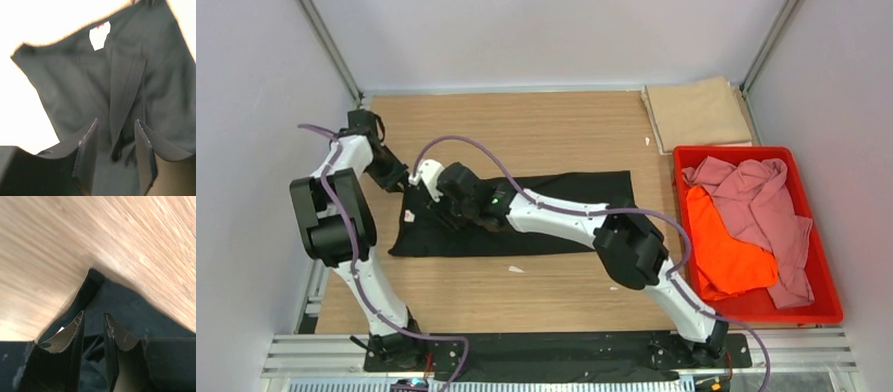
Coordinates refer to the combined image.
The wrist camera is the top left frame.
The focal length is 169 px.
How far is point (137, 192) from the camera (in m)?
0.22
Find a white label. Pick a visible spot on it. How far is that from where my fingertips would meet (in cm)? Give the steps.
Where the fingertips would meet: pixel (116, 123), depth ≈ 14.9 cm
White label: pixel (99, 34), depth ≈ 23.1 cm
Ahead = object depth − fingertip depth = 23.1 − 14.9 = 8.2 cm
Right of the fingertips ≈ -2.4 cm
Down from the fingertips ≈ -11.3 cm
Total distance = √(ahead² + right² + down²) = √(8.2² + (-2.4)² + (-11.3)²) = 14.2 cm
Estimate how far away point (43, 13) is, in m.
0.23
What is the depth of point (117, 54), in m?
0.23
